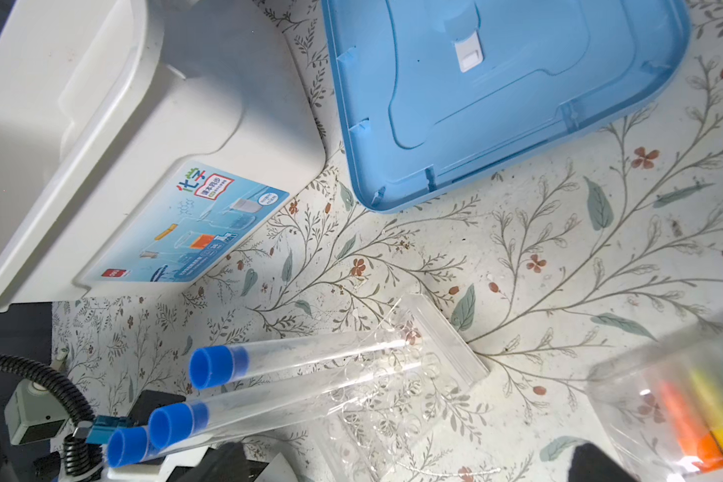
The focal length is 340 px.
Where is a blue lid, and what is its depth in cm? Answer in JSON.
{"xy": [577, 48], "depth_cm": 22.9}
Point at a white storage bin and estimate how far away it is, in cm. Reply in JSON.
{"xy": [142, 139], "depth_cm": 21.3}
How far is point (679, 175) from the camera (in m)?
0.20
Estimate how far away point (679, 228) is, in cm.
19.7
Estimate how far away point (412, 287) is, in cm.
27.8
